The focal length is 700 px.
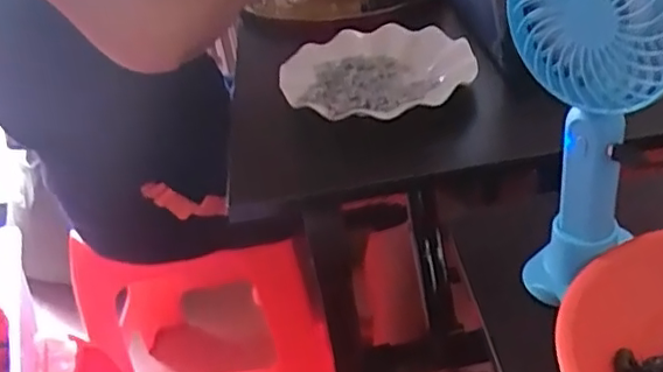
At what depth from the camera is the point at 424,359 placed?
0.728 metres

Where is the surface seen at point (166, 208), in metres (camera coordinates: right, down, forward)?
(-0.212, 0.029, 0.917)

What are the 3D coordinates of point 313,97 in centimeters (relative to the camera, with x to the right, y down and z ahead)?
(-1.6, -8.0, 63.3)

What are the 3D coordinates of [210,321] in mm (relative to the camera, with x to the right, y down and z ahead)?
(-258, 290, 1517)

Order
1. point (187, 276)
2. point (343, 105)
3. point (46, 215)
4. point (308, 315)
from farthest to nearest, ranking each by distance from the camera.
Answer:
1. point (46, 215)
2. point (187, 276)
3. point (308, 315)
4. point (343, 105)

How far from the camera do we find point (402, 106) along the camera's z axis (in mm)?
608

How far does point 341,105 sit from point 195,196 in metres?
0.380

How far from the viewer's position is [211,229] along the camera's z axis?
939 millimetres

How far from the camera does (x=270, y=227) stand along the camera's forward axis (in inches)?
38.01

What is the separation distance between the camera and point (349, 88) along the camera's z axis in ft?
2.059

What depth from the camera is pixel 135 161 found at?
886 millimetres

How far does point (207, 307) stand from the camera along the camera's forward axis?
4.933 ft

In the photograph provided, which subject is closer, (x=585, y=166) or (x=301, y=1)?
(x=585, y=166)

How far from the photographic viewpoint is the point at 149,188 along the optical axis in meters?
0.898

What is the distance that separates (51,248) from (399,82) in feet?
4.131

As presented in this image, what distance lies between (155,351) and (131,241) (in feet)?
2.186

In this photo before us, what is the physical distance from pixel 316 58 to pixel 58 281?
4.001 ft

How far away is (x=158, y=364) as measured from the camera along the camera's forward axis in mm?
1463

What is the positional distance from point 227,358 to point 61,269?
47.3 cm

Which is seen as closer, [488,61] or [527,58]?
[527,58]

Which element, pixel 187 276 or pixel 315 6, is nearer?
pixel 315 6

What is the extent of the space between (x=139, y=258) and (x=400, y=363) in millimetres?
436

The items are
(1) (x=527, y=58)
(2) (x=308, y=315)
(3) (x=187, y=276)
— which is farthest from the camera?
(3) (x=187, y=276)
